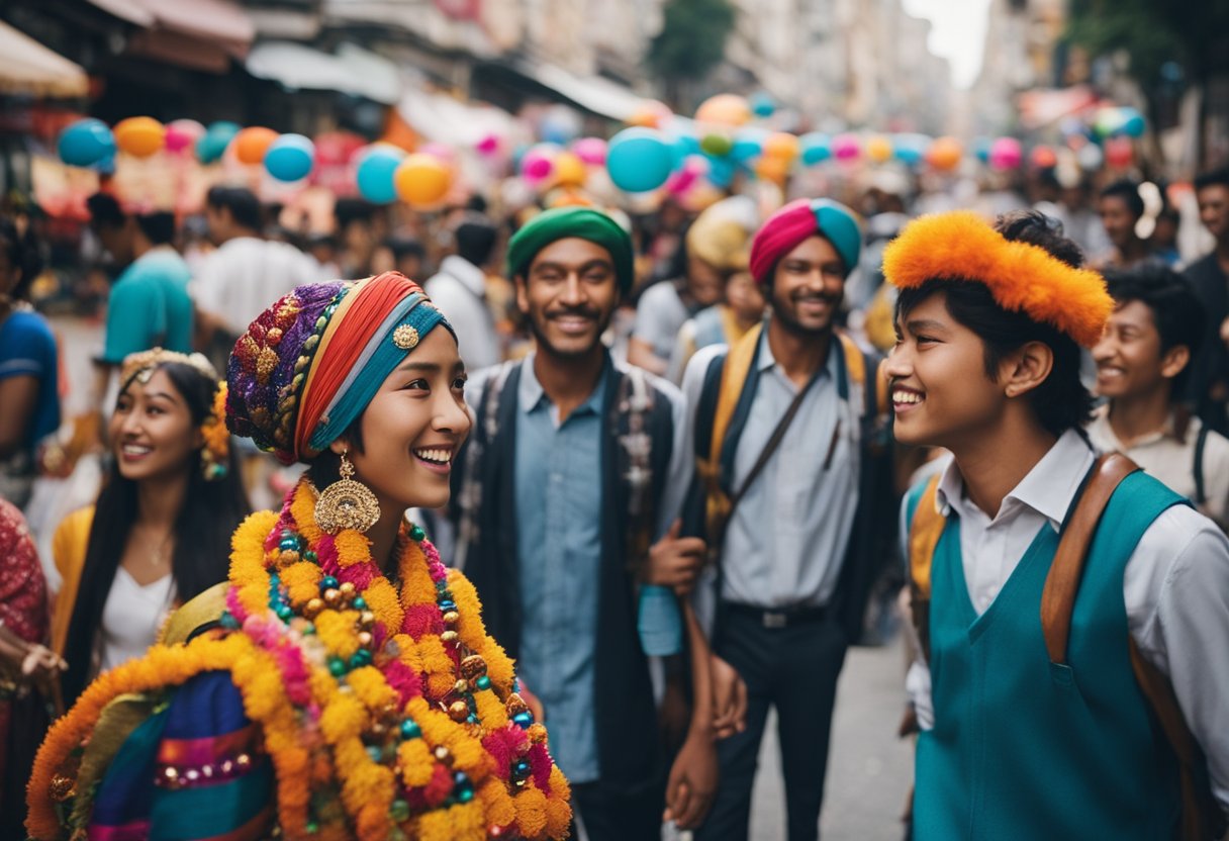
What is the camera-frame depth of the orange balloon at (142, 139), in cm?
820.3
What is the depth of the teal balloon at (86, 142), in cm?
720.3
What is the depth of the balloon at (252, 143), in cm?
875.0
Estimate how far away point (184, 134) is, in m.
9.12
